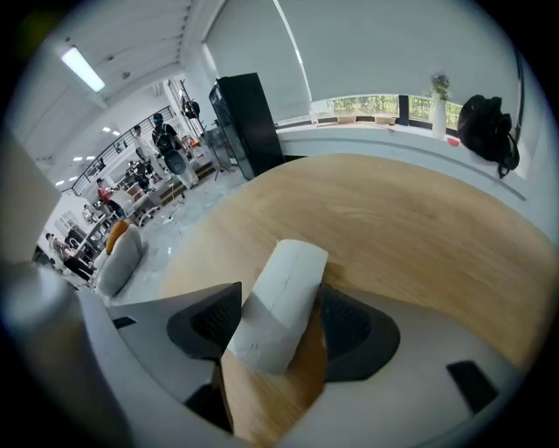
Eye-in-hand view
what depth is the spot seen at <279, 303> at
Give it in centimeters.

~8.4 cm.

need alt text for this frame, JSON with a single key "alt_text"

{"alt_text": "Wrist camera view of a gripper over a wooden table in a bright room, with a windowsill and people in the background"}

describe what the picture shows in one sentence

A gripper has its two dark fingertips on either side of a white cylindrical object on a wooden table, with a windowsill holding a vase and a black bag behind it and people in a bright open room to the left.

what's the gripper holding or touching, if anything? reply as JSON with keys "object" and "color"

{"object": "roughly cylindrical item between the jaws", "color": "white"}

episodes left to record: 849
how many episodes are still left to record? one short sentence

There are 849 episodes left to record.

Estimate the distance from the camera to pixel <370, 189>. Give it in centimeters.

~17.8 cm.

